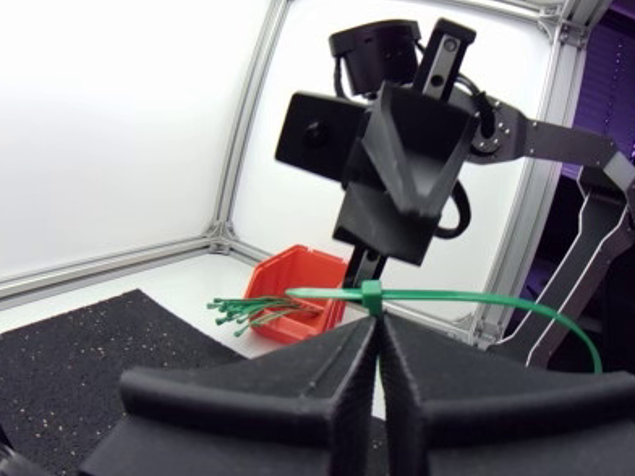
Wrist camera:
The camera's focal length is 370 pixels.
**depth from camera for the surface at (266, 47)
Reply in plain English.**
Its depth is about 86.6 cm.

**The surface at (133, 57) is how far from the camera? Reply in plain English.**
About 58.7 cm.

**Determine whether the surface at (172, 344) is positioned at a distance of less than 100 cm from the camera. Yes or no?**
Yes.

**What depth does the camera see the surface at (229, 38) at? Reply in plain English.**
Depth: 78.6 cm.

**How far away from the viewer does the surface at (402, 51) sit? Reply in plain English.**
Maybe 23.2 cm.

